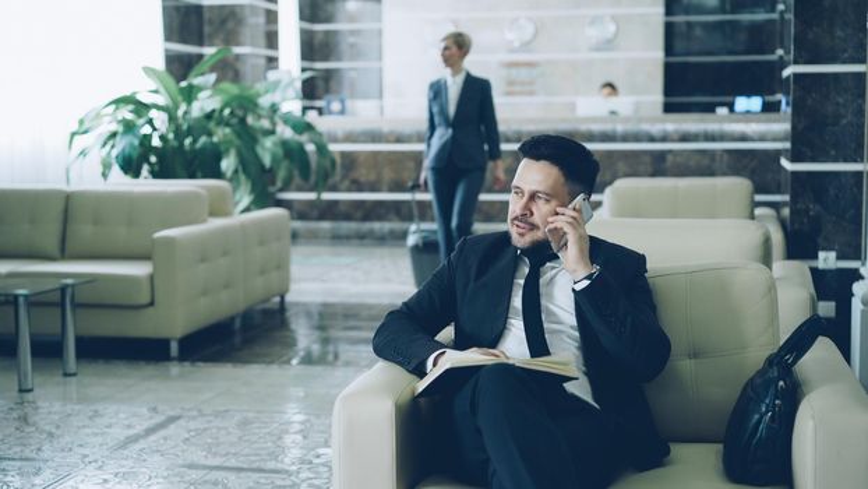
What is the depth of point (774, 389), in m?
2.484
